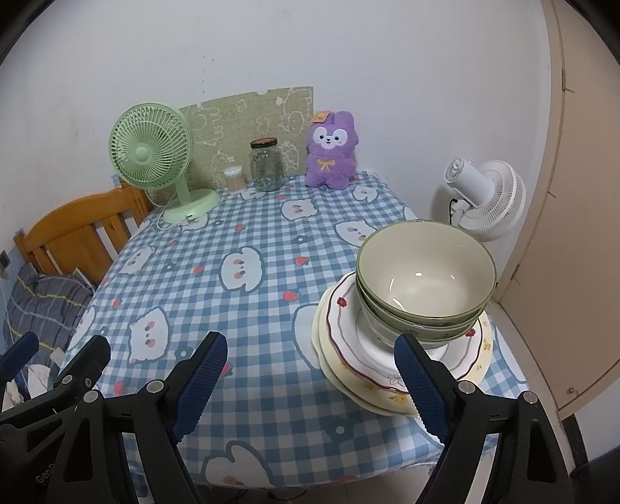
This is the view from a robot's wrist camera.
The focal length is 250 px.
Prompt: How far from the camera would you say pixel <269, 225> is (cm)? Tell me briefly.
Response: Its depth is about 51.6 centimetres.

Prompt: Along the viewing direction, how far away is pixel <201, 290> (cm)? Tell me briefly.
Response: Depth: 37.2 centimetres.

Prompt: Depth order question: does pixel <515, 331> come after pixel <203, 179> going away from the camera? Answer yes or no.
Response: Yes.

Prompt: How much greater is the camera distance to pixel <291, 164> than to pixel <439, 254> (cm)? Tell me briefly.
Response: Depth difference is 48.6 centimetres.

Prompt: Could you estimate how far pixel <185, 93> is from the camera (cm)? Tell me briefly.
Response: Roughly 53.0 centimetres.

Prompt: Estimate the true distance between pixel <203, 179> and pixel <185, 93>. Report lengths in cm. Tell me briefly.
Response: That's roughly 28.2 centimetres.

